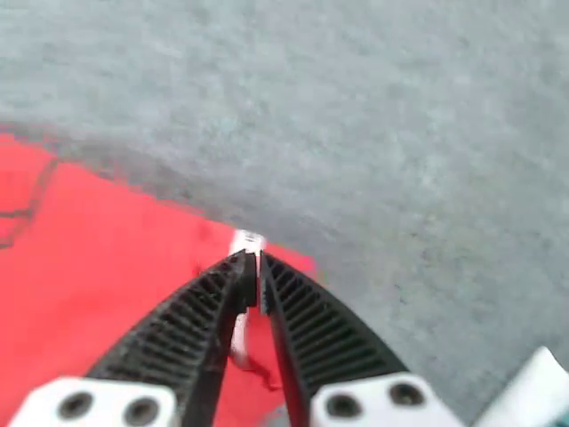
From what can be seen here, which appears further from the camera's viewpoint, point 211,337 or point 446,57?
point 446,57

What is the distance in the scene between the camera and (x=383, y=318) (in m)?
0.193

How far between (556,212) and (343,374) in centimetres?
17.1

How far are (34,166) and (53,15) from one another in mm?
64

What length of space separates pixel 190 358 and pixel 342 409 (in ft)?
0.111

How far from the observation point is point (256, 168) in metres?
0.182

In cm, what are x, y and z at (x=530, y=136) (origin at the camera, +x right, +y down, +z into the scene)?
(11.6, -3.8, 19.7)

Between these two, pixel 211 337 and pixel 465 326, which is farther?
pixel 465 326

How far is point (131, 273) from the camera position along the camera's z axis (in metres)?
0.167

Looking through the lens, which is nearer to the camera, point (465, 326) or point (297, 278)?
point (297, 278)

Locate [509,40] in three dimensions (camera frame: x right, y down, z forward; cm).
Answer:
(10.4, -8.3, 19.3)

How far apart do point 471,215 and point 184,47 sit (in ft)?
0.505

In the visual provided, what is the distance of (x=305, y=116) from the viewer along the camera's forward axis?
183mm

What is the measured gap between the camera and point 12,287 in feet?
0.540

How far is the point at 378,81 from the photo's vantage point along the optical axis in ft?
0.611

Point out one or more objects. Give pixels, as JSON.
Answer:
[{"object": "white label", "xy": [248, 241]}]

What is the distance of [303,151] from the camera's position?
0.184 meters

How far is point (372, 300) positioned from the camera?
192 millimetres
